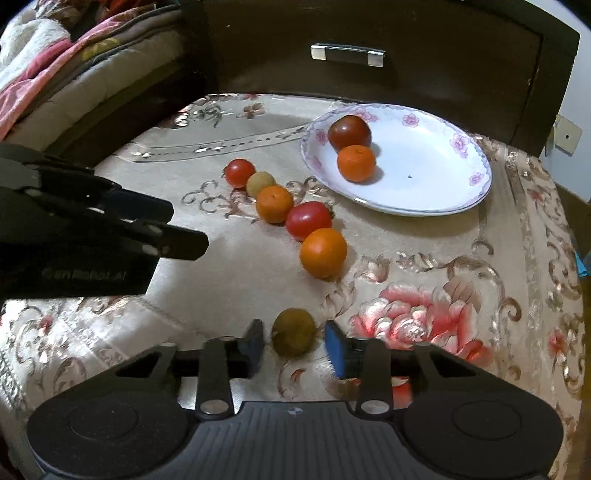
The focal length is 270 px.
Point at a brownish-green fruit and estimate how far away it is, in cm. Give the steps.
Pixel: (293, 331)
Opposite edges: (272, 343), (315, 322)
Size in the image = sqrt((315 - 272)^2 + (343 - 322)^2) = 48 px
Real size: about 2.8 cm
Depth = focal length * real size / size in the image = 270 * 2.8 / 48 = 15.8 cm
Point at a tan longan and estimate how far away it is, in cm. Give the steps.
Pixel: (260, 183)
Opposite edges: (246, 191), (271, 174)
Size in the image = sqrt((271 - 246)^2 + (191 - 174)^2) = 30 px
Real size: about 2.6 cm
Depth = focal length * real size / size in the image = 270 * 2.6 / 30 = 23.4 cm
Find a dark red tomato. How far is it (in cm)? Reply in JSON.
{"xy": [349, 132], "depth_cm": 22.6}
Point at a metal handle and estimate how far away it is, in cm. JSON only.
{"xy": [347, 54], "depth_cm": 24.9}
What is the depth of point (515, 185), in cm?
22.2
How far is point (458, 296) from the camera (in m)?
0.17
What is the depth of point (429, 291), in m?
0.17
